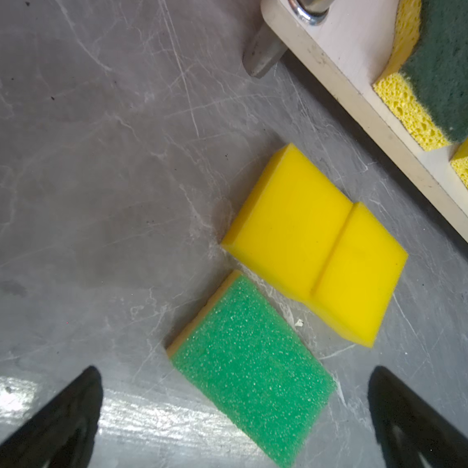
If the yellow block @ (310, 242) is dragged toward the green sponge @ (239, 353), which side of the yellow block @ (310, 242) leads, right or left?
Left
Which side of the yellow block @ (310, 242), right or left as the camera sees it, would you poke so that it slides closer to the green sponge?
Right
Scanning the photo from top to bottom, which of the yellow block @ (310, 242) or the green sponge would you reach last?
The green sponge
